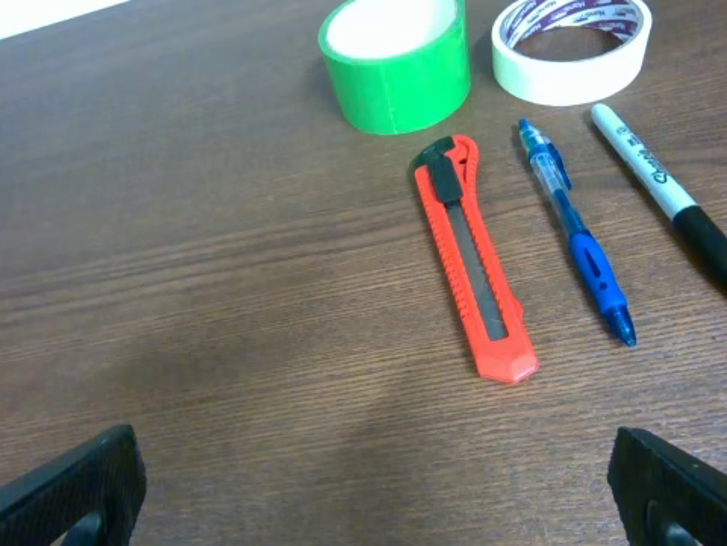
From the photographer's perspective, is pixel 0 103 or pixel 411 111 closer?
pixel 411 111

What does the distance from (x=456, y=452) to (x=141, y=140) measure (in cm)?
32.5

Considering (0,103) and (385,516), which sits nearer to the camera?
(385,516)

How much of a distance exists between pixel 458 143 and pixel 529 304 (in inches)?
4.23

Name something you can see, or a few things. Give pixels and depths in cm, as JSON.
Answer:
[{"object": "black marker", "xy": [680, 205], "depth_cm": 21.6}, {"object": "white tape roll", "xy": [567, 79], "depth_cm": 27.4}, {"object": "green tape roll", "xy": [396, 91], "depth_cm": 28.2}]

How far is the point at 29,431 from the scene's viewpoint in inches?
9.82

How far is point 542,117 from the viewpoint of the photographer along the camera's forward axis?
0.286 meters

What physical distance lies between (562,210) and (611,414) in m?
0.099

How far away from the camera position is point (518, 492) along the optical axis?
0.586 ft

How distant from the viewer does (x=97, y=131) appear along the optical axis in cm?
40.2

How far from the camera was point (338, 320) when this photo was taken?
0.241m

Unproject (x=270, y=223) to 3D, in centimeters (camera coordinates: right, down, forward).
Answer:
(-5.4, -2.9, 29.1)

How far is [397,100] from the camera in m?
0.288

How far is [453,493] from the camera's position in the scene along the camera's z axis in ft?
0.604

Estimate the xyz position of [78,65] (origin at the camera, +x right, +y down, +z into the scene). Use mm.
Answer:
(-276, -201, 482)

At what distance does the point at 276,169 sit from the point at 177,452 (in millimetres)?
178

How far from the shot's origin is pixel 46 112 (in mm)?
441

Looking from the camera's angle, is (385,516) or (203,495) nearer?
(385,516)
